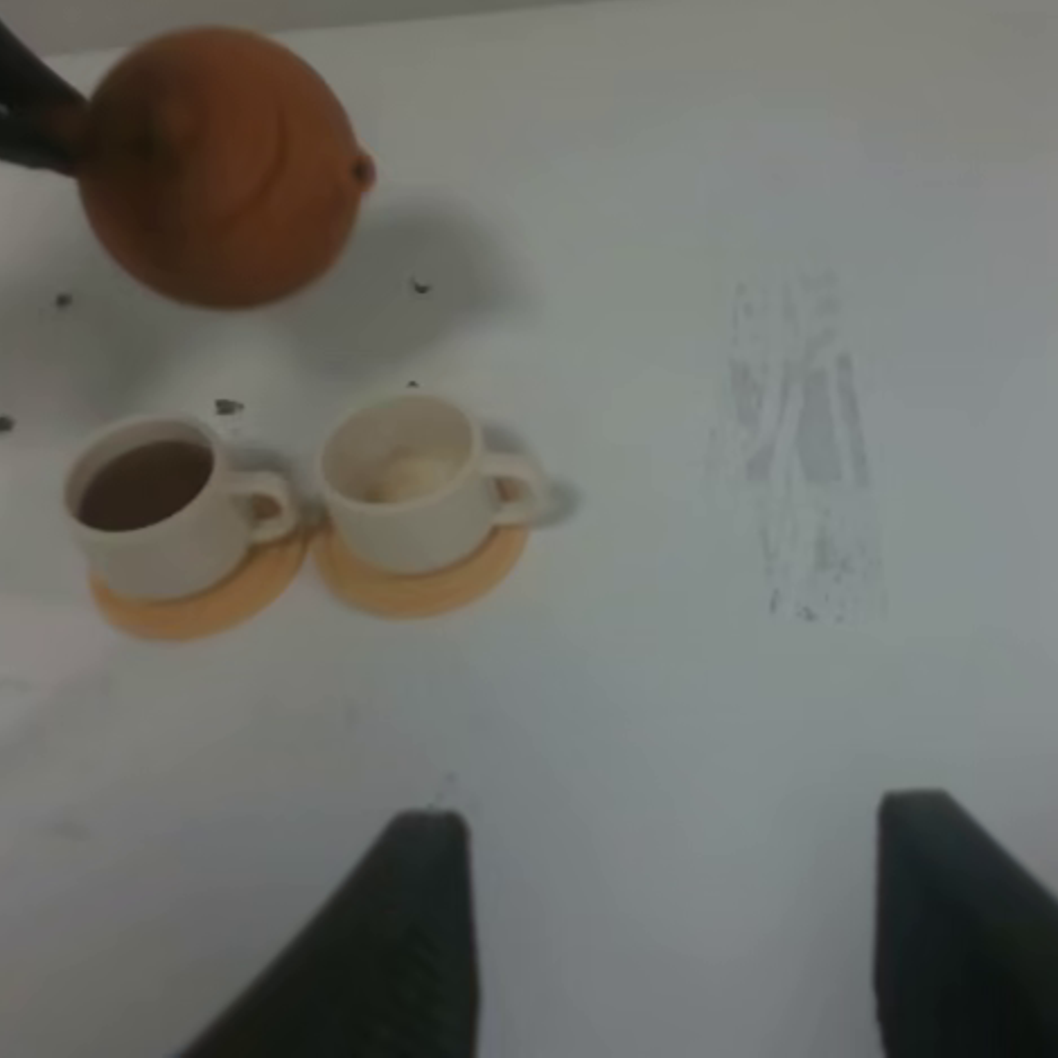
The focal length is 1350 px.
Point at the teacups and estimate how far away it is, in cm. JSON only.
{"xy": [152, 506], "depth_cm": 32.4}
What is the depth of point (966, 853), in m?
0.102
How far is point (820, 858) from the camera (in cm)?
26.1
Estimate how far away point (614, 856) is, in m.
0.265
